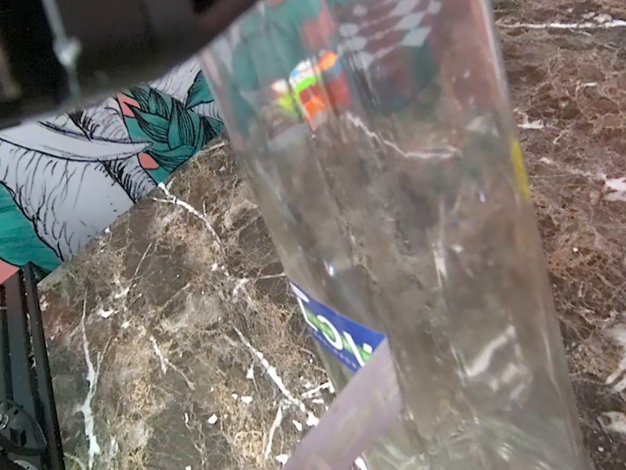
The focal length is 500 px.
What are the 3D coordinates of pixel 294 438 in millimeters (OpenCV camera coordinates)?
(-15, 131, 350)

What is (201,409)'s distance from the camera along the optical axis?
15.43 inches

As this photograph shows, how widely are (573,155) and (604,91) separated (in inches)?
2.70

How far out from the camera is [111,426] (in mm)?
415

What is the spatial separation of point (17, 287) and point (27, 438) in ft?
0.75

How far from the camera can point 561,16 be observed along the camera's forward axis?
0.50m

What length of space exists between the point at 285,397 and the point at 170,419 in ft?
0.34

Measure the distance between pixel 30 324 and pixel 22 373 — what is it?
0.06 metres

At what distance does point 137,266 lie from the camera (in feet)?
1.74

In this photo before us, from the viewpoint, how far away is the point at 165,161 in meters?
0.66

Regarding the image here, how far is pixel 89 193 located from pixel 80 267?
4.09 inches

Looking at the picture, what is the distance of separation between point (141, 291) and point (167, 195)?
130 millimetres

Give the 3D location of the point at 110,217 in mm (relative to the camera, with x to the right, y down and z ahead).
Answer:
(-276, -21, 656)

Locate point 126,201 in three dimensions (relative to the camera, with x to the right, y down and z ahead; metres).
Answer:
(-0.255, -0.042, 0.657)

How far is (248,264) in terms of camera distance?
1.531 ft

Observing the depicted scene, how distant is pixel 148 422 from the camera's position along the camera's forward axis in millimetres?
403

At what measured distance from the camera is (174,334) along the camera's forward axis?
0.45 m

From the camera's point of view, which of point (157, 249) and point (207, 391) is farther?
point (157, 249)

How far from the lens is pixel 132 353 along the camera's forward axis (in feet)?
1.50
